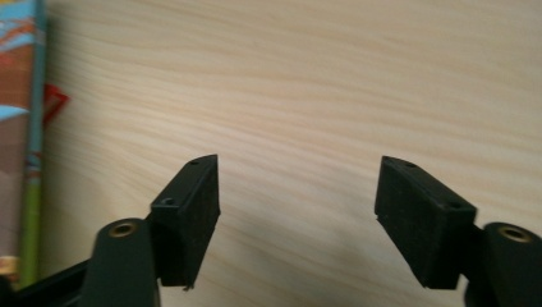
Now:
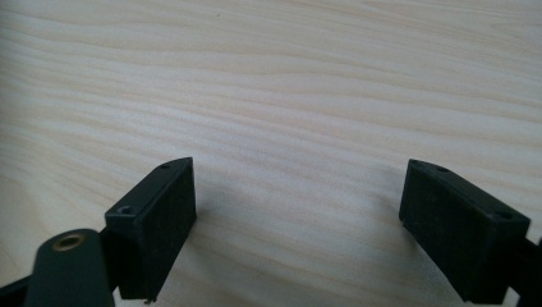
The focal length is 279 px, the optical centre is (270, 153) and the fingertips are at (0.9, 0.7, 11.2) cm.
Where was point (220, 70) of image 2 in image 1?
[257, 94]
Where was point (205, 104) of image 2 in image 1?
[244, 122]
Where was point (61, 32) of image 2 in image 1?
[124, 55]
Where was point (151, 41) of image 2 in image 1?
[200, 66]
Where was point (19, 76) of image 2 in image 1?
[94, 93]
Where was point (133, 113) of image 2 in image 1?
[186, 128]
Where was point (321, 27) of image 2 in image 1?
[344, 58]
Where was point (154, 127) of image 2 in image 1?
[203, 140]
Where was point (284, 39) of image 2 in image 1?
[312, 67]
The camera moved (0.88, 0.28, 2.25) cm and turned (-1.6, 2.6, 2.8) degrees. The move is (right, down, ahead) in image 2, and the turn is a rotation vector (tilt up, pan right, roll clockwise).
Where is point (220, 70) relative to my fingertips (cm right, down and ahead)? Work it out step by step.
Same point in image 1: (257, 94)
Lens distortion: small
Without the rotation = (257, 94) rotated by (1.6, -2.6, -2.8) degrees = (241, 87)
Parallax in x = 241 − 220 = 21 px
Pixels from centre = 241 − 270 = -29 px
Depth = (focal length × move right − pixels from centre × move ahead) / parallax = (279 × 0.88 − (-29) × 2.25) / 21 = (245.52 − (-65.25)) / 21 = 310.77 / 21 = 14.8 cm
Right of the camera = (x − centre x) × depth / focal length = (220 − 270) × 14.8 / 279 = -2.7 cm
Down from the camera = (y − centre y) × depth / focal length = (70 − 153) × 14.8 / 279 = -4.4 cm
From the fingertips = (right, down, depth) − fingertips = (-2.7, -4.4, 14.8) − (0.9, 0.7, 11.2) = (-3.6, -5.1, 3.6) cm
Between the fingers? no
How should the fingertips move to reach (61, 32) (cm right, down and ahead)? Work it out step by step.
Same point in image 1: (124, 55)
Lens distortion: small
Without the rotation = (124, 55) rotated by (1.6, -2.6, -2.8) degrees = (101, 51)
Parallax in x = 101 − 61 = 40 px
Pixels from centre = 101 − 270 = -169 px
Depth = (focal length × move right − pixels from centre × move ahead) / parallax = (279 × 0.88 − (-169) × 2.25) / 40 = (245.52 − (-380.25)) / 40 = 625.77 / 40 = 15.6 cm
Right of the camera ≈ -11.8 cm
Down from the camera ≈ -6.9 cm
From the fingertips = (right, down, depth) − fingertips = (-11.8, -6.9, 15.6) − (0.9, 0.7, 11.2) = (-12.7, -7.6, 4.4) cm
Between the fingers? no
